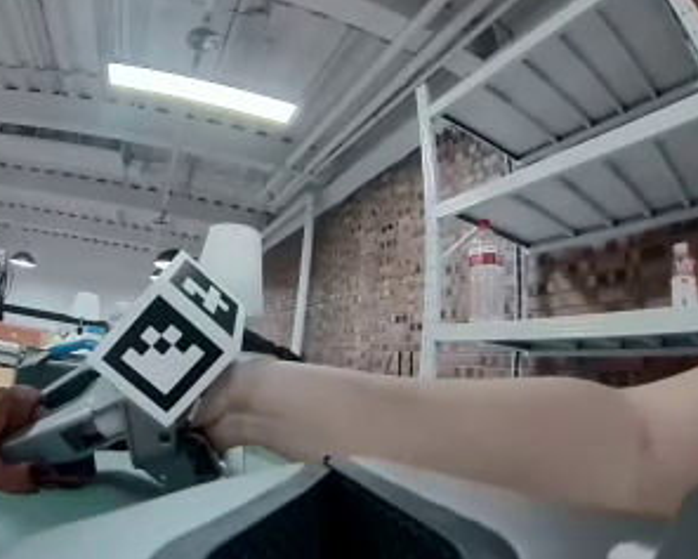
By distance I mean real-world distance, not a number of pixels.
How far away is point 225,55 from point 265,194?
1.924m

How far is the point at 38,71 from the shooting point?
1971 mm

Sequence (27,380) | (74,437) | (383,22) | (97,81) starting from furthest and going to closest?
(97,81)
(383,22)
(27,380)
(74,437)

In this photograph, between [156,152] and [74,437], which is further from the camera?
[156,152]

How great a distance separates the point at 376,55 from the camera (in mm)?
2448

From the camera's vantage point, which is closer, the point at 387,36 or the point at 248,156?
the point at 387,36

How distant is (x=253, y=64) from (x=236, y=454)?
2890mm

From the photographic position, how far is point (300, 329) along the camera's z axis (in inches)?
140.98

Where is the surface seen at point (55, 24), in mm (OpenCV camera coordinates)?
(-1871, -1931, 1635)

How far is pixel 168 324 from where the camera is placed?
0.570ft

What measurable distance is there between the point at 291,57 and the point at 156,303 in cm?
280.5

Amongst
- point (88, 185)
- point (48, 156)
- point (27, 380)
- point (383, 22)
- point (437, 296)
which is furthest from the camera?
point (88, 185)

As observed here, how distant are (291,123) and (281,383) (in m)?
3.315

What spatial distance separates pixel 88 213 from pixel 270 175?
7.990ft

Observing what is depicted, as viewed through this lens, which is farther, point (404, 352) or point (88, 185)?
point (88, 185)

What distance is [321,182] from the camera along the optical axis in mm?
3766

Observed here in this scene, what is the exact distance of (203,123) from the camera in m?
2.995

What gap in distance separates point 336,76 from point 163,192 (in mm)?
2633

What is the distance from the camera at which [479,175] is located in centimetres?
212.7

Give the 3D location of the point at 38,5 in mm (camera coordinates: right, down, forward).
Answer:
(-1851, -1969, 1436)

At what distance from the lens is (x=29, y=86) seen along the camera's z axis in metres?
2.084

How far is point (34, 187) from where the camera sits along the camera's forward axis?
10.312 ft

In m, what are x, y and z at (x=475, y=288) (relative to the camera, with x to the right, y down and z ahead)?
(0.396, 0.028, 1.189)
